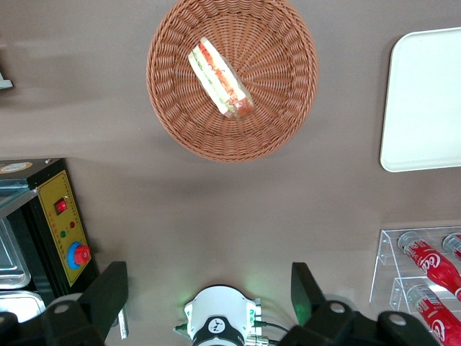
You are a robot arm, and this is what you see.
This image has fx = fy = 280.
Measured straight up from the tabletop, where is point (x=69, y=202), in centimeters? 3.4 cm
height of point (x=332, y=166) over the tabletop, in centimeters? 0.0 cm
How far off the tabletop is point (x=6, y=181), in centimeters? 12.9 cm
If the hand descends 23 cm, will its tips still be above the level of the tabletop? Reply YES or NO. YES
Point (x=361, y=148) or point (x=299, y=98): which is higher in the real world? point (x=299, y=98)
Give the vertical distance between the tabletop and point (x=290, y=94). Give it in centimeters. 1.9 cm
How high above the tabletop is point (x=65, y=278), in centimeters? 11.6 cm
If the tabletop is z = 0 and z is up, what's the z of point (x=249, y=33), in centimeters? 1.5 cm
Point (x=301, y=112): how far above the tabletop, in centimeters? 5.7 cm
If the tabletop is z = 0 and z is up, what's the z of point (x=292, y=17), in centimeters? 5.9 cm
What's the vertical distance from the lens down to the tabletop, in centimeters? 56.0 cm
